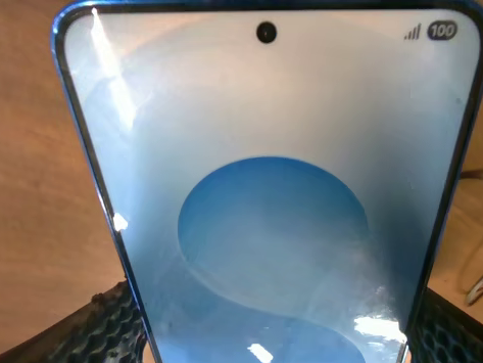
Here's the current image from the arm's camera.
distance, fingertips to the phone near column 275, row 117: 5.6 cm
